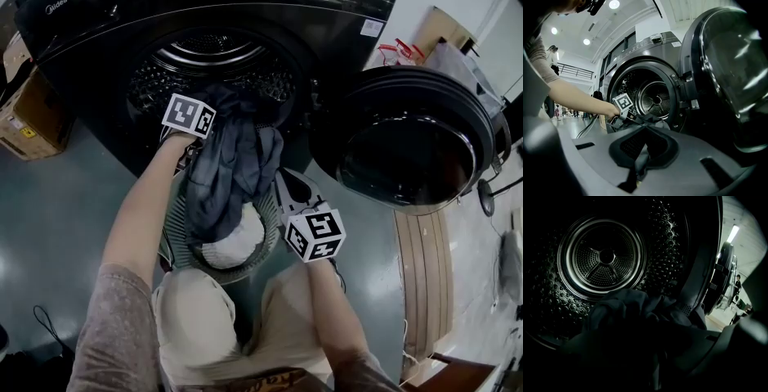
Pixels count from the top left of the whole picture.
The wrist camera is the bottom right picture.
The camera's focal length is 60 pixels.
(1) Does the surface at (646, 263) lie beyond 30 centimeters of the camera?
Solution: Yes.
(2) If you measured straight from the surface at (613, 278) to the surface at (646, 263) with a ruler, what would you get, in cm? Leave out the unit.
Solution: 29.0
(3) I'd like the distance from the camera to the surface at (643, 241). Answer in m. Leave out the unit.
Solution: 0.338
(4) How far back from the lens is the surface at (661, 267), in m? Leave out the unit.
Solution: 0.361
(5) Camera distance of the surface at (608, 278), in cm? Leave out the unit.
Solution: 34.7
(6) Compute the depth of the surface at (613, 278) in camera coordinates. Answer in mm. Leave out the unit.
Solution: 369
